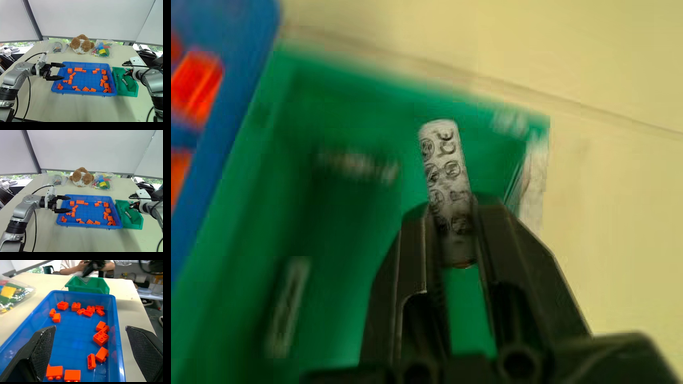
Q: Need the closer of the silver battery seen at column 444, row 188 and the surface at column 394, row 190 to the camera.
A: the silver battery seen at column 444, row 188
Q: Measure how far the silver battery seen at column 444, row 188 and the surface at column 271, row 152 are from each other.
A: 70 mm
Q: Give me the depth of the surface at column 270, row 311.
A: 160 mm
Q: How far back from the lens is the surface at column 443, row 340?
A: 64 mm
